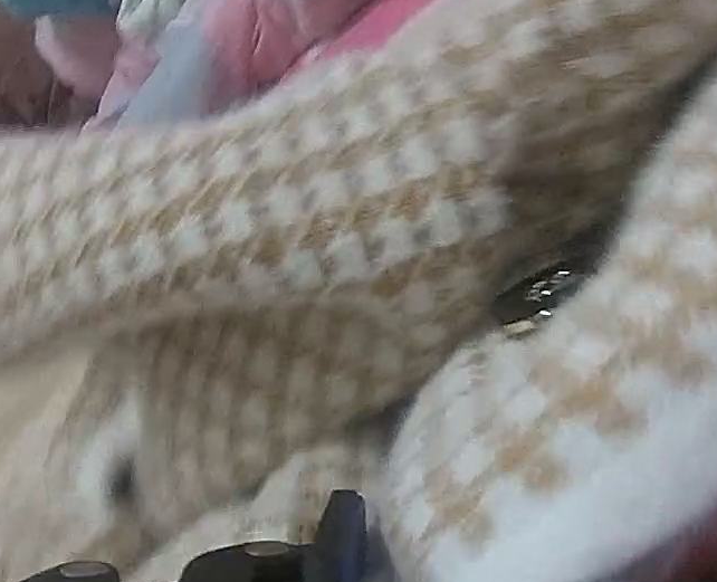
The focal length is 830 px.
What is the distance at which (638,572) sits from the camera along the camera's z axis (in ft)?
0.28

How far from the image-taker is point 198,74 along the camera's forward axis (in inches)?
29.55

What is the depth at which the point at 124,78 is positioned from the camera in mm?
985

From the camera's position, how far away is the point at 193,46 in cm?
75.7

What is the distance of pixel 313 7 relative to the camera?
0.65 m

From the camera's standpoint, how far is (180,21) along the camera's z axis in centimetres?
81.5
